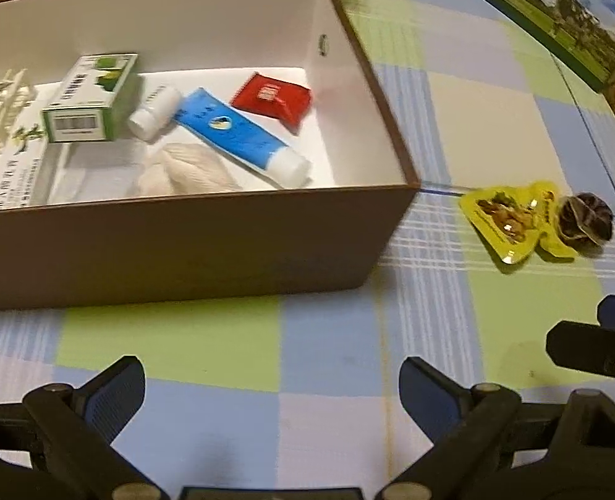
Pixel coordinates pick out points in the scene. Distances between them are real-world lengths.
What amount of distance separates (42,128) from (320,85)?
24.0 cm

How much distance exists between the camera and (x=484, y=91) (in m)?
0.476

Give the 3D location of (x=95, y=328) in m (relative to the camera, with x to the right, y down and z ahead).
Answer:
(-0.138, 0.052, 0.277)

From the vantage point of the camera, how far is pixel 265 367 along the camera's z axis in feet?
0.935

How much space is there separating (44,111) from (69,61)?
0.114m

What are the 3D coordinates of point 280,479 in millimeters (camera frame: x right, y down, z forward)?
(-14, 135, 249)

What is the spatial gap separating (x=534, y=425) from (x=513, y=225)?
11.94 inches

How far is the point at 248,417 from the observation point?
26.6 centimetres

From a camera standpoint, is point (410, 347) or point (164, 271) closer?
point (164, 271)

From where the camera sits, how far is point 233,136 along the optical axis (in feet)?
1.192

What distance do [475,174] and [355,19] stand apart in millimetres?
253

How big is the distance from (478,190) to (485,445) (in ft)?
1.133

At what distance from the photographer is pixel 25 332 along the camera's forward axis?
0.870ft

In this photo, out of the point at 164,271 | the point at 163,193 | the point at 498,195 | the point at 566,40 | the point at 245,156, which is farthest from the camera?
the point at 566,40

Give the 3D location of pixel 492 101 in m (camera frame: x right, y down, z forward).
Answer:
(0.209, -0.164, 0.468)

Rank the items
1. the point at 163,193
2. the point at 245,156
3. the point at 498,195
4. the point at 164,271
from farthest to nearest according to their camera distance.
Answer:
the point at 498,195 > the point at 245,156 > the point at 163,193 > the point at 164,271

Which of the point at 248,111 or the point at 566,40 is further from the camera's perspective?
the point at 566,40

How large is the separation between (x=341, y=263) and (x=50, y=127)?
9.27 inches

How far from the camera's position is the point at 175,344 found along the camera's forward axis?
0.282 meters

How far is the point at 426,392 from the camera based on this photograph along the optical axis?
4.75 inches

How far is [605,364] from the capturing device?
0.470 ft

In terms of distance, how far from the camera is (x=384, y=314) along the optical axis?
1.042 feet

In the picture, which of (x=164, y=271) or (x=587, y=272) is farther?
(x=587, y=272)
